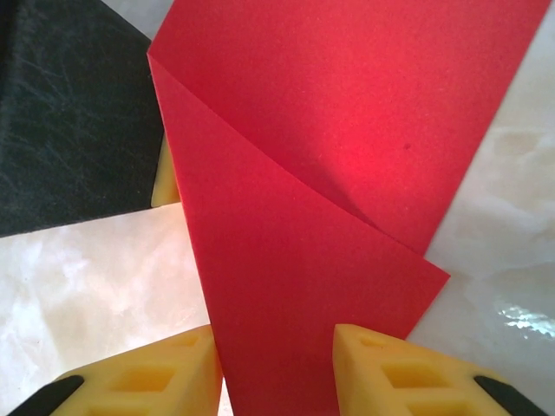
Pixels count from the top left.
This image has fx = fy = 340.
[request] Could you estimate how far the spot at pixel 519,98 is from the camera?
[reply] Close to 9.0 centimetres.
[request] Which one is less deep in the scene, the spot at pixel 100,112 or the spot at pixel 503,71?
[reply] Looks like the spot at pixel 100,112.
[request] I need to know: is the spot at pixel 127,321 nearer the camera than the spot at pixel 314,159 is? True or false?
[reply] False.
[request] How far into the scene is the spot at pixel 165,172, counting from the camera?
[reply] Roughly 8.0 centimetres.
[request] What's the distance to the spot at pixel 306,362 from the camera position?
[reply] 9.0 centimetres, roughly.
